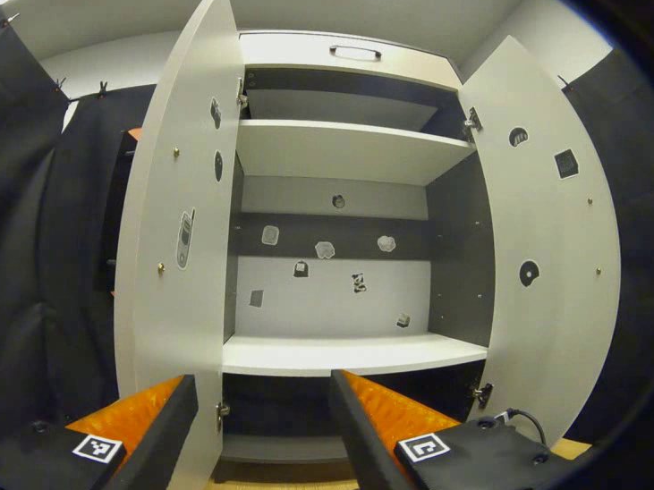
Question: Could you work out the distance between the shoe cabinet at [353, 354] and the spot at [411, 96]? Use cm. Digits only.
Answer: 61.9

Question: What is the distance between the camera and the shoe cabinet at [353, 354]? Use cm. Digits only.
Answer: 46.7

Question: What's the length of the vector from the spot at [138, 80] to the spot at [292, 64]? Use cm. Digits only.
Answer: 87.1

Question: Tell me the distance between the camera and the spot at [138, 80]. Use cm. Digits only.
Answer: 81.4

Question: What's the depth to the spot at [383, 78]? Use cm. Digits only.
Answer: 50.0

Question: How far is the spot at [123, 308] from me, looking through this camera? Use cm. Digits only.
Answer: 12.3

